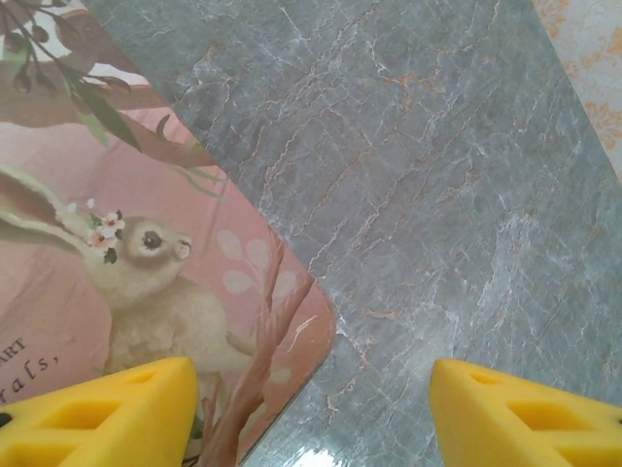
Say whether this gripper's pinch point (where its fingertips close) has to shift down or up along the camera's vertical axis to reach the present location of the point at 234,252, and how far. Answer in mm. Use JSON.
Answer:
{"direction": "up", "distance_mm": 30}

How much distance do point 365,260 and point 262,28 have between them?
0.15m

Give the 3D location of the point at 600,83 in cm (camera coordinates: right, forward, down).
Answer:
(32.4, 41.8, -16.7)

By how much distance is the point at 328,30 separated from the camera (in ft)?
0.80

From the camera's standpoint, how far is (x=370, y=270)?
22.6cm

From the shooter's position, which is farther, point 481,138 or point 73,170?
point 481,138

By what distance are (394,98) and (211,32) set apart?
0.408 ft

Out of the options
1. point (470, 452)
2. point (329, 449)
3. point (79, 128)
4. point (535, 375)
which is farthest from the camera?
point (535, 375)

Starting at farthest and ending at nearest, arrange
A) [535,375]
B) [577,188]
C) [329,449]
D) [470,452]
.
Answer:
[577,188], [535,375], [329,449], [470,452]

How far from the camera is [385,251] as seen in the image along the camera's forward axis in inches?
9.19

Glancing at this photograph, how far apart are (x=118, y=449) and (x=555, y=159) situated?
38.5 centimetres

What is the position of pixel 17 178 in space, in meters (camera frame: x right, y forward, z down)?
(-0.065, 0.086, -0.013)

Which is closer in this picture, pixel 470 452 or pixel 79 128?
pixel 470 452

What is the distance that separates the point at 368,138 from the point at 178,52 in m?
0.12

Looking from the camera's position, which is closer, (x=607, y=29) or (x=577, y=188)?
(x=577, y=188)

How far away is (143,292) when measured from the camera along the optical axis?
0.09 m

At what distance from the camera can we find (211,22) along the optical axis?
0.21 metres

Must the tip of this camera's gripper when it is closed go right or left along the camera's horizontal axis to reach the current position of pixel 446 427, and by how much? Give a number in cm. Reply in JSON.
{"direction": "right", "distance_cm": 3.0}

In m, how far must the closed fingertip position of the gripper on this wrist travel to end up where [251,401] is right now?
0.02

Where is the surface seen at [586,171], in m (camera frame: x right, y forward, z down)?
(0.261, 0.353, -0.058)

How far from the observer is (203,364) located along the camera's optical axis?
9.6 centimetres

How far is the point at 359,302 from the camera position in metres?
0.22

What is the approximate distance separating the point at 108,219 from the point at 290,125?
0.14 m

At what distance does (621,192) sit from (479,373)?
1.340 ft

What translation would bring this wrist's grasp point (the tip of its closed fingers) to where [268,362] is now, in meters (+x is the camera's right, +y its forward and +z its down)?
(-0.011, 0.010, 0.000)

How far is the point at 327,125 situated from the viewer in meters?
0.23

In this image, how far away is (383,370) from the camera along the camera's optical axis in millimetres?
218
